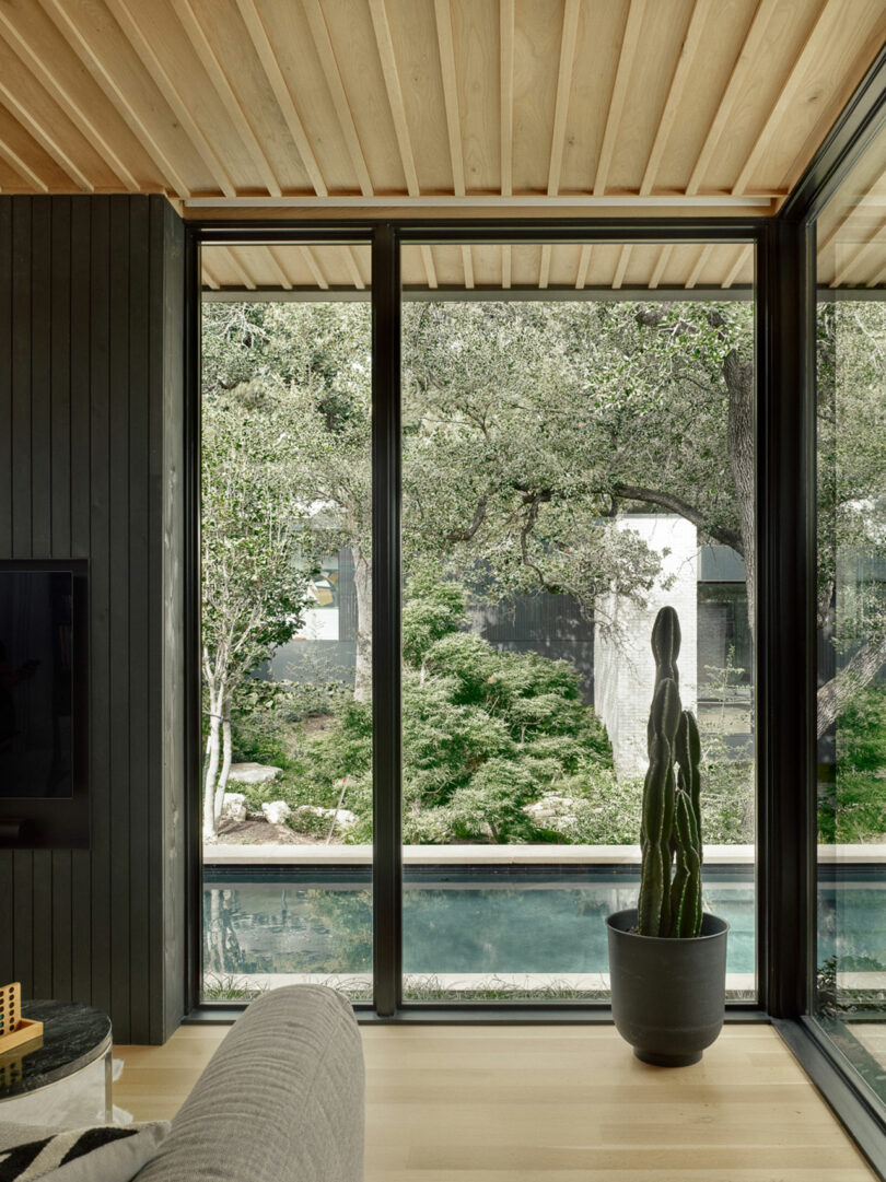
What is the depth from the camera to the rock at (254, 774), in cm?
316.2
